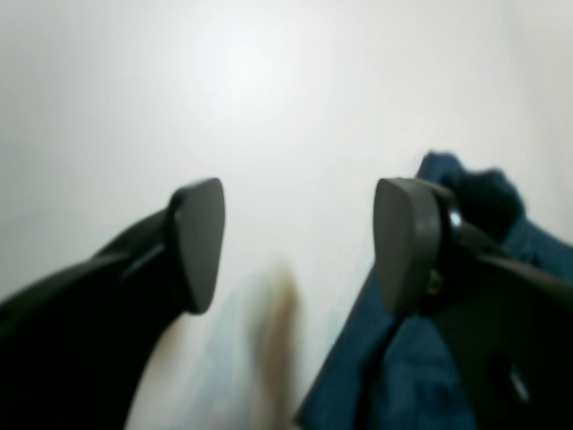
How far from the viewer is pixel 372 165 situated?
0.679 ft

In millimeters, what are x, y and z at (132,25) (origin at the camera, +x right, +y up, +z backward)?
(-79, 97, -170)

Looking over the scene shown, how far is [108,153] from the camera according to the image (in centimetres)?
16.6

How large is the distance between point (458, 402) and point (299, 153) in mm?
188

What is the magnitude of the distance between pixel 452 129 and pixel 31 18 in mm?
250

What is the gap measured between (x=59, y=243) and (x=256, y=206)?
0.318ft

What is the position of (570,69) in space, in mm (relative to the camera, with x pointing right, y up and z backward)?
(240, 123, -260)

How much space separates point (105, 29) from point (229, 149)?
0.273ft

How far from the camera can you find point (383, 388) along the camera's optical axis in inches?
7.64

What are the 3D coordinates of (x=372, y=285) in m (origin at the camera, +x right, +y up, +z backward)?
(0.054, -0.044, -0.201)

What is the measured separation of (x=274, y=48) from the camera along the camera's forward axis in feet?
0.625

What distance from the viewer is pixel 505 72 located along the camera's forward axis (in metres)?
0.239

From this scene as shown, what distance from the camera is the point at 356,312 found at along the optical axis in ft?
0.652

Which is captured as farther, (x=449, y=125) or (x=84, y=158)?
(x=449, y=125)

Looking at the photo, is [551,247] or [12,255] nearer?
[12,255]

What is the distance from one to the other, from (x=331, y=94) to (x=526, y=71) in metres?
0.172

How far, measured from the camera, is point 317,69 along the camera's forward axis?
198mm

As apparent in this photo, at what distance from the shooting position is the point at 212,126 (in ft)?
0.591

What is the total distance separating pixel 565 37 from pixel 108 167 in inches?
14.17

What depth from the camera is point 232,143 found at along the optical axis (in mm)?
183

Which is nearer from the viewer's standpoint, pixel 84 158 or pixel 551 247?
pixel 84 158
